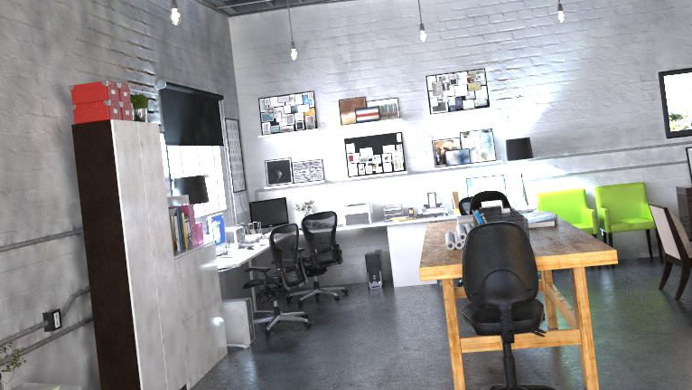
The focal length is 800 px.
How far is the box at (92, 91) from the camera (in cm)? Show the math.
Edges: (71, 94), (120, 90)
True size ≈ 33.5 cm
Size in pixels = √((120 − 71)² + (94 − 90)²) = 49 px
Depth = focal length × true size / size in pixels = 800 × 33.5 / 49 = 546.9 cm
